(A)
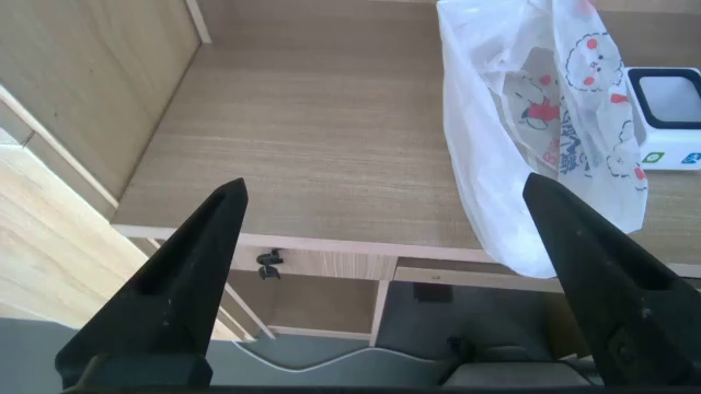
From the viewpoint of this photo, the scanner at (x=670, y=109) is 16.3 inches away.
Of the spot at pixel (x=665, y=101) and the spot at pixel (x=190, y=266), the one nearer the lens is the spot at pixel (x=190, y=266).
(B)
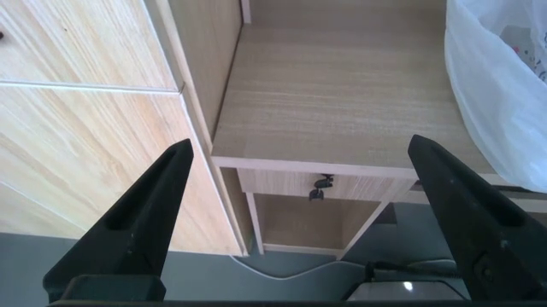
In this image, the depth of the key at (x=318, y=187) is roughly 17.6 inches.
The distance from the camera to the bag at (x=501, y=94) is 14.0 inches.
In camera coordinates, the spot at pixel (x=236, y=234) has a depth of 30.2 inches.
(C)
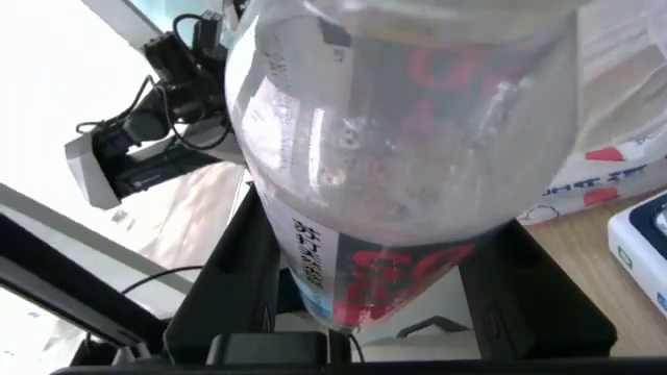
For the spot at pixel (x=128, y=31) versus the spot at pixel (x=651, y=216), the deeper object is the spot at pixel (x=128, y=31).
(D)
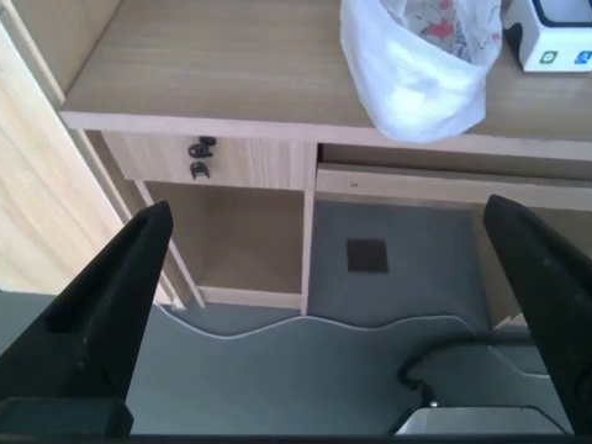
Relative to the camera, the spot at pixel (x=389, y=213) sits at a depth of 51.3 inches.
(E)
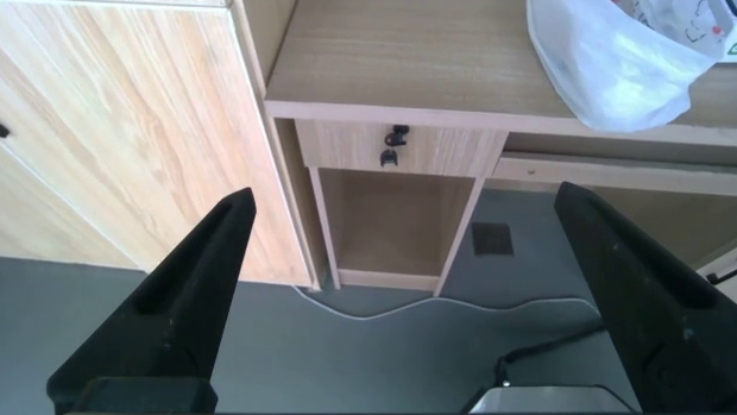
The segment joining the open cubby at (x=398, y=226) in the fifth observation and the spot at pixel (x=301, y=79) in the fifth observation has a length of 25.0 inches.
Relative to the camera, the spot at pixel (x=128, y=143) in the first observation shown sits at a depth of 16.9 inches.
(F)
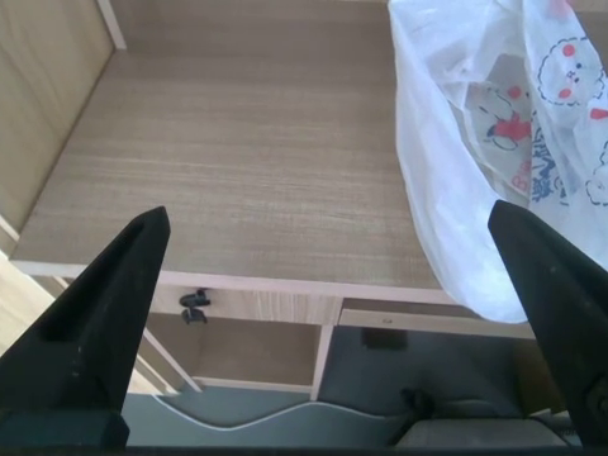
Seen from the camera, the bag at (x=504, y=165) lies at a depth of 18.5 inches.
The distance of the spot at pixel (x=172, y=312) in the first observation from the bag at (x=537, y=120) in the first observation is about 20.2 inches.
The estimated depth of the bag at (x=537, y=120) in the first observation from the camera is 19.0 inches.
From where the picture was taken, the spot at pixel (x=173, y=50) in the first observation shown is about 19.9 inches away.
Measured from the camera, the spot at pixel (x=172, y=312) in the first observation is 3.1 inches away.
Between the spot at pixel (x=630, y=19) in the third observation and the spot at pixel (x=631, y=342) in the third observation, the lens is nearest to the spot at pixel (x=631, y=342) in the third observation.
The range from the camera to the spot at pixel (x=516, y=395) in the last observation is 40.7 inches.
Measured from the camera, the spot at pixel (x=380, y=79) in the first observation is 21.0 inches away.
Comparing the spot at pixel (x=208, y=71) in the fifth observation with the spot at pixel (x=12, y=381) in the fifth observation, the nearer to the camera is the spot at pixel (x=208, y=71) in the fifth observation.
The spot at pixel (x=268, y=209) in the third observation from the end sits 45.7 inches from the camera.
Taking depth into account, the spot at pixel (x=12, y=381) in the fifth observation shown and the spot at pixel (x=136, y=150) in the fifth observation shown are 33.4 inches apart.
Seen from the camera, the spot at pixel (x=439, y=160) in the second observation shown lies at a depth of 4.4 inches.
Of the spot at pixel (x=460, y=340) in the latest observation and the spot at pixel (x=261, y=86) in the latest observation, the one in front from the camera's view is the spot at pixel (x=261, y=86) in the latest observation.
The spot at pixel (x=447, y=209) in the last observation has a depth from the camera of 12.6 inches.
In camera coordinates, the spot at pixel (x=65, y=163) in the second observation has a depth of 19.3 inches.
